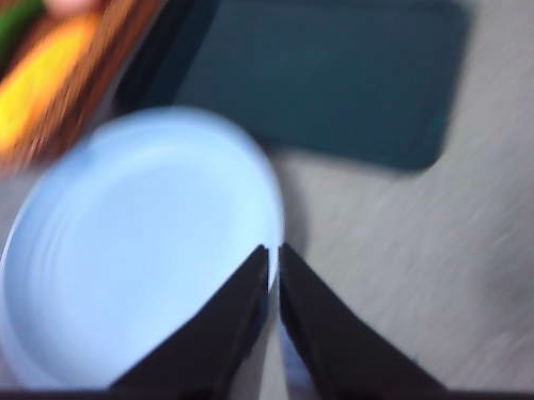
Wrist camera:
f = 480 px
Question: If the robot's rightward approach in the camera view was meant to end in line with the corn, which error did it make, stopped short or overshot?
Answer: overshot

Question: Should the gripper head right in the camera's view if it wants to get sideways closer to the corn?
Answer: no

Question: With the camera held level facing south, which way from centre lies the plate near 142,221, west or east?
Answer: east

